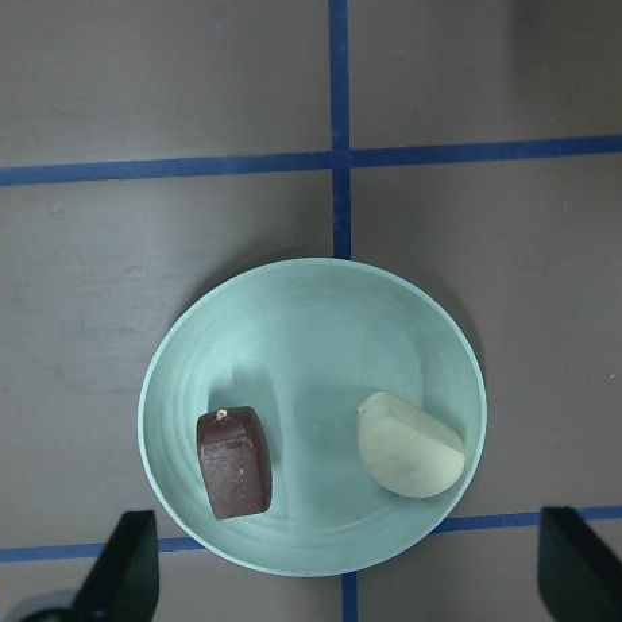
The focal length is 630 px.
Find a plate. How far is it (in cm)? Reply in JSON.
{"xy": [296, 339], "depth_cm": 36.4}
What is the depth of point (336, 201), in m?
0.35
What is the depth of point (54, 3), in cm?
31.5
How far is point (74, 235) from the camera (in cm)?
34.7
